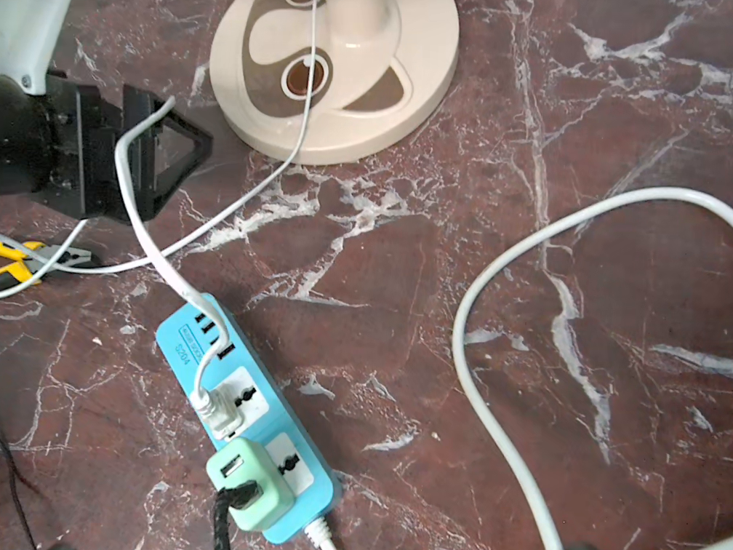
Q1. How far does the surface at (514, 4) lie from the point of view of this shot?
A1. 448 millimeters

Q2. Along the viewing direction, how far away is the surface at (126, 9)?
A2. 506 millimeters

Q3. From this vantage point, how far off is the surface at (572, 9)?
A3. 439 millimeters

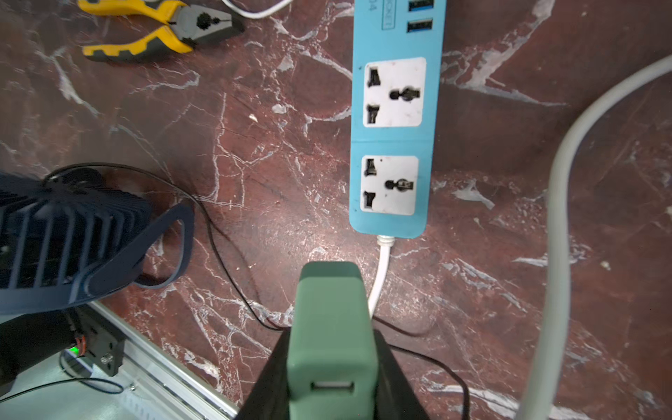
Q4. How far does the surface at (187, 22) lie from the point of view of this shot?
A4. 188 millimeters

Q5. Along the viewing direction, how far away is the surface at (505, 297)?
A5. 166 millimeters

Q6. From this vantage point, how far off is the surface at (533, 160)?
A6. 148 millimeters

